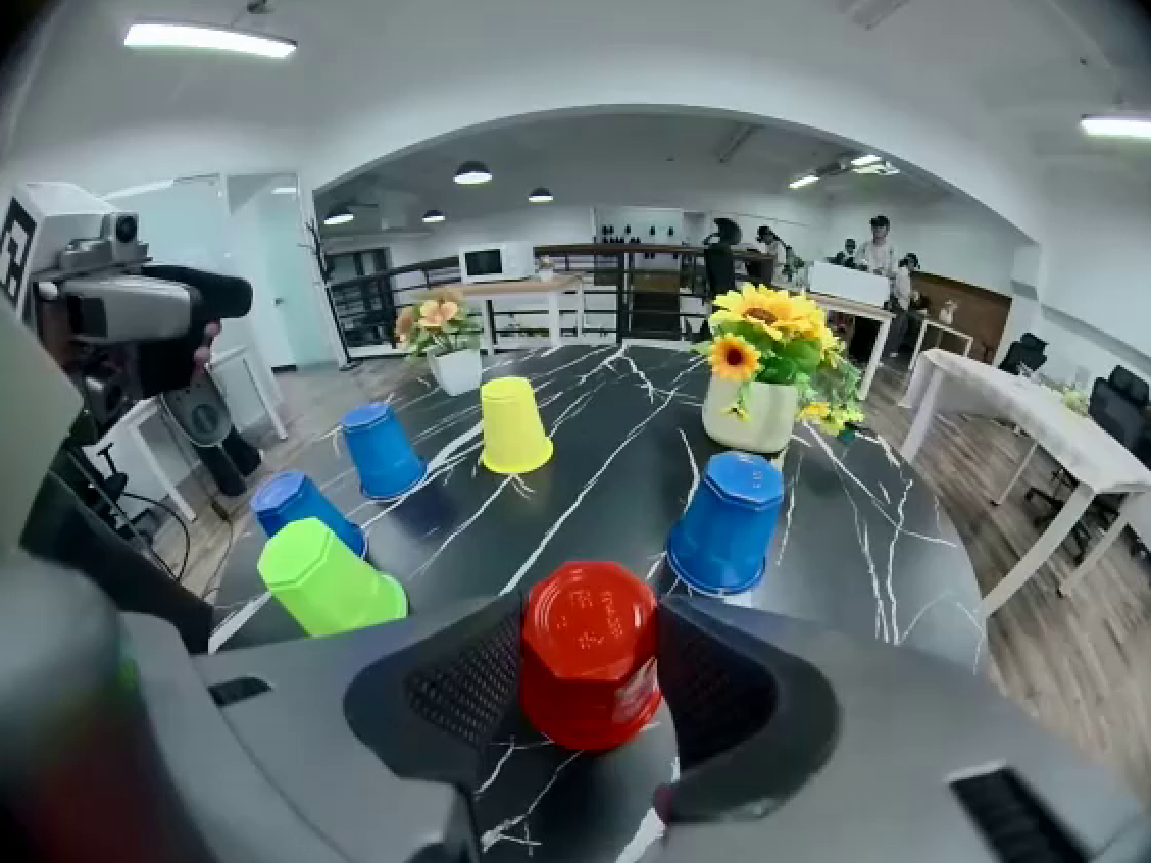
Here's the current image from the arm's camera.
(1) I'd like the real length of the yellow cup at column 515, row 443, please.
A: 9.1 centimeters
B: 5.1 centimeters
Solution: A
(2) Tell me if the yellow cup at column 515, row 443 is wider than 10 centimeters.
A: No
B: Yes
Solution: A
